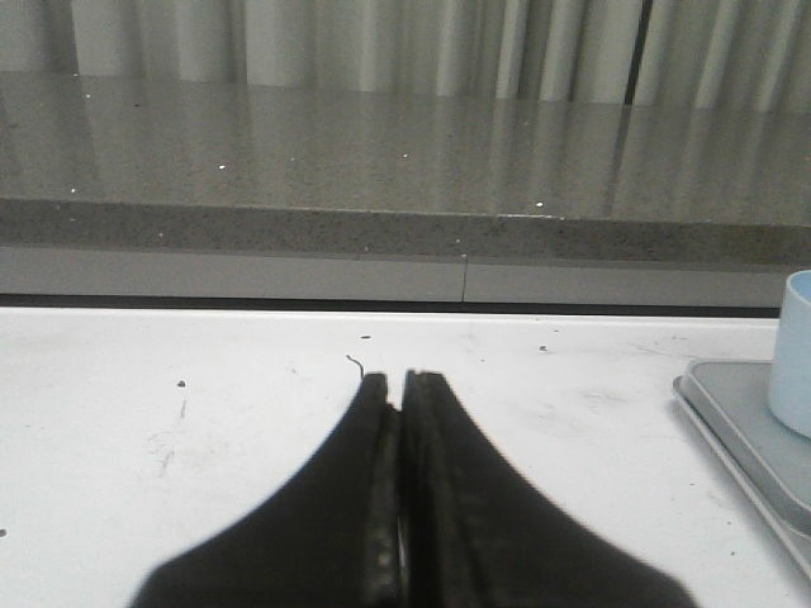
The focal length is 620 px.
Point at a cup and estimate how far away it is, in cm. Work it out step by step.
Position in the image: (790, 383)
Edges: (789, 278), (789, 426)
Size in the image = 426 - 278 = 148 px
True size ≈ 8.7 cm
Depth = focal length * true size / size in the image = 620 * 8.7 / 148 = 36.4 cm
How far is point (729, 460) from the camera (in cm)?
36.8
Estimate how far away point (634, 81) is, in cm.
113.2
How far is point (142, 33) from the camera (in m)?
1.049
